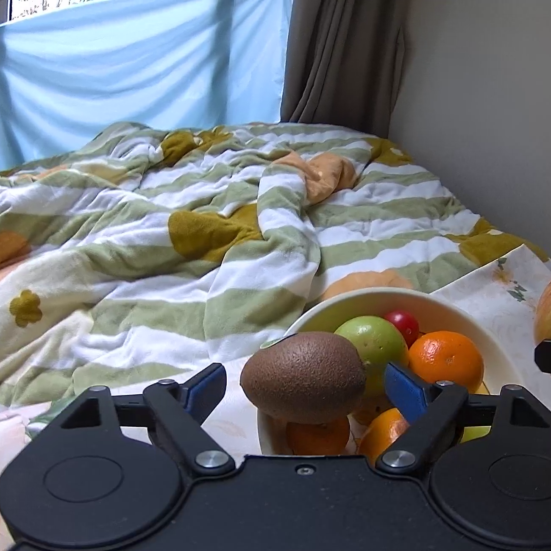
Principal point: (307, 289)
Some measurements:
xyz of the kiwi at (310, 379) relative to the camera, in meters, axes x forward, y right, z up. -> (0.140, 0.002, -0.038)
